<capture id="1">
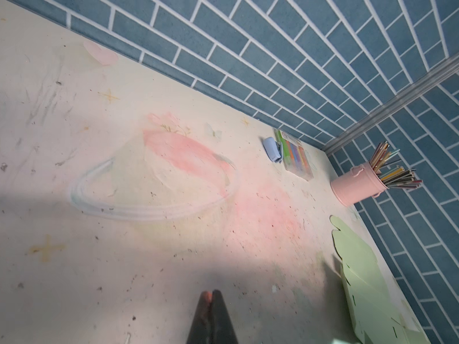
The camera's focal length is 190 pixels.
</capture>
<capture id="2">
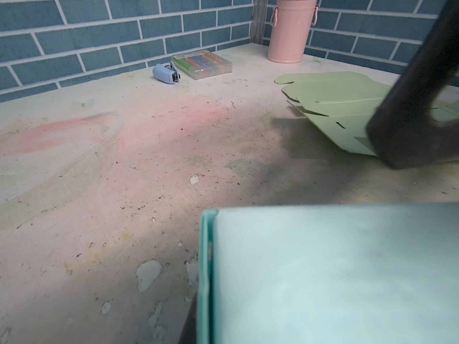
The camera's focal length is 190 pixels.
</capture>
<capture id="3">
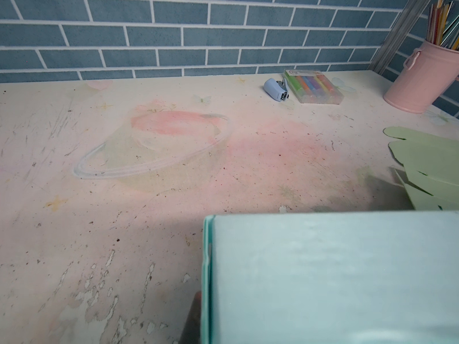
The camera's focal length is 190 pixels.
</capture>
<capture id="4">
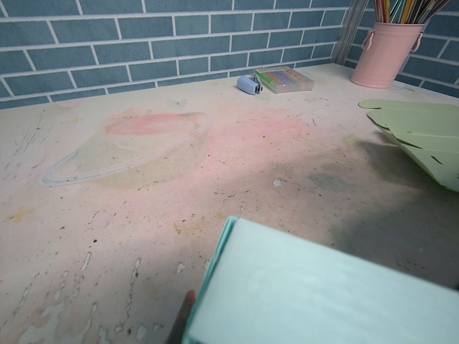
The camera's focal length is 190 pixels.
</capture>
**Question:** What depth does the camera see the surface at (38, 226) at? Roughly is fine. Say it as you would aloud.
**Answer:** seventeen centimetres

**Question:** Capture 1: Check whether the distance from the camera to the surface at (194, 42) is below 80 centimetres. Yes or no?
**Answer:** yes

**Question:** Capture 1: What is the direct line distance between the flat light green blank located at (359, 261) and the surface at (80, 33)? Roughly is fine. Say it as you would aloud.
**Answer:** seventy-seven centimetres

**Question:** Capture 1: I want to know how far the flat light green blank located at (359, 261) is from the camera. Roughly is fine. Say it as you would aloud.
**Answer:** fifty-one centimetres

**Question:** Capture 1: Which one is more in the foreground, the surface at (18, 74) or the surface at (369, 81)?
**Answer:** the surface at (18, 74)

